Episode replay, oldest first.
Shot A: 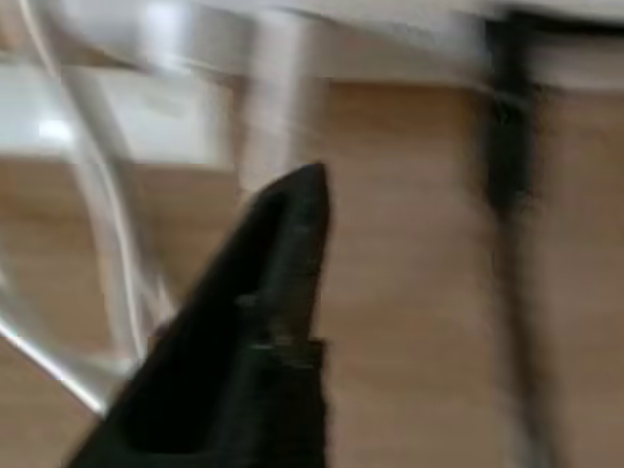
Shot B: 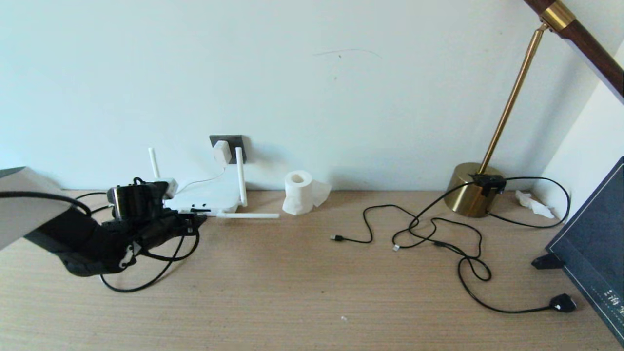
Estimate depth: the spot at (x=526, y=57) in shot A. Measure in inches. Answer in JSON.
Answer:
{"value_in": 5.6}
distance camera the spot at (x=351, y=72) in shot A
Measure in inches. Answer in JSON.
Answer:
{"value_in": 6.9}
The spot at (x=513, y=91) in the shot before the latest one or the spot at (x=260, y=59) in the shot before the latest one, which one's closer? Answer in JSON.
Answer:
{"value": "spot at (x=513, y=91) in the shot before the latest one"}
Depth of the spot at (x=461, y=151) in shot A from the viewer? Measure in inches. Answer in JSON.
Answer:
{"value_in": 6.8}
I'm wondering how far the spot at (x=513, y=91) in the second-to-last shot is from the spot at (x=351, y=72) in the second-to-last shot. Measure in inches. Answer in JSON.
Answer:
{"value_in": 1.7}
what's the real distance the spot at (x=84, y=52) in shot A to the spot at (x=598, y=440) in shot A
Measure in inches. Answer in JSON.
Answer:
{"value_in": 5.0}
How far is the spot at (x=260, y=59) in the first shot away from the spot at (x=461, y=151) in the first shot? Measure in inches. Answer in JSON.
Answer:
{"value_in": 1.7}
